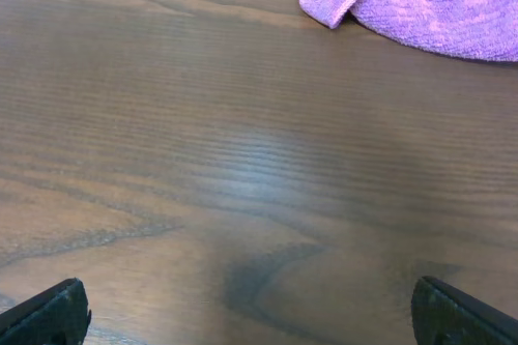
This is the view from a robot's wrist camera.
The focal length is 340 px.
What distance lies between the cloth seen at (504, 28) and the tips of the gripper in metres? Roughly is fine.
Distance is 0.29 m.
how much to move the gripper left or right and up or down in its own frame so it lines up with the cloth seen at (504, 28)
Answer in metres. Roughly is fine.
Move the gripper 0.19 m to the right and 0.07 m up.
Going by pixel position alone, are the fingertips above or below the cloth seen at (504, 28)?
In the image, the fingertips are below the cloth seen at (504, 28).
